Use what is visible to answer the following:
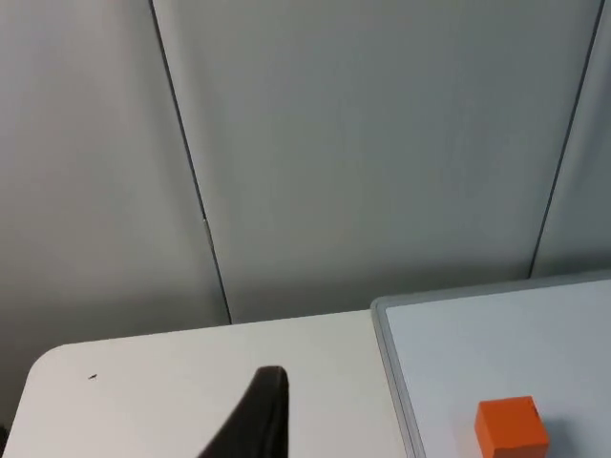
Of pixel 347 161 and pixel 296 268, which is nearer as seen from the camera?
pixel 347 161

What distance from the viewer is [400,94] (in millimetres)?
572

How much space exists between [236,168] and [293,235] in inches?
4.55

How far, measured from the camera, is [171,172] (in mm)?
617

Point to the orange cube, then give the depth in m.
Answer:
[513, 428], 0.527 m

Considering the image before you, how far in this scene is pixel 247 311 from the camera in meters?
0.77

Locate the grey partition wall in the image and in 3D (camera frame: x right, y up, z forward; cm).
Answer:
(382, 143), at (7.7, 10.0, 61.0)

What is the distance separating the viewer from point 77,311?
74.9 cm

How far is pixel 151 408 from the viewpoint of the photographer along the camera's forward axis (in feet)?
2.09

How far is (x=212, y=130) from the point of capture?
58.6cm

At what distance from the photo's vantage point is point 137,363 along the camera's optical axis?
68.2cm

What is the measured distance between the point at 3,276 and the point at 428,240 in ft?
1.66

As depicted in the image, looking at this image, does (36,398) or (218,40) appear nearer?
(218,40)

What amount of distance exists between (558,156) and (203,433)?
0.48 meters

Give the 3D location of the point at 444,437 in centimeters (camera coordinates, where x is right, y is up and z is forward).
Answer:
(13.4, -19.6, 58.3)

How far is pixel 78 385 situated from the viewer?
66.5 centimetres

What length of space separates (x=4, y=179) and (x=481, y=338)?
21.26 inches

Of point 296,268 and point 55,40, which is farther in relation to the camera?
point 296,268

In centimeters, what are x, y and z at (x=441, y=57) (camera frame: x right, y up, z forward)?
(12.3, 16.9, 54.8)
